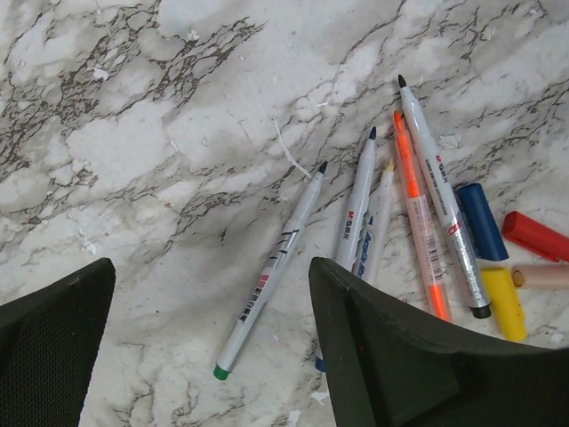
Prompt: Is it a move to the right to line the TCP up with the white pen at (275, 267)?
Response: yes

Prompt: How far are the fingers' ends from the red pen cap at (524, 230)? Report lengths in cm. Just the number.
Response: 16.4

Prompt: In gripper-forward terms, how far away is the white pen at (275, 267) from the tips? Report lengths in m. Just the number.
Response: 0.031

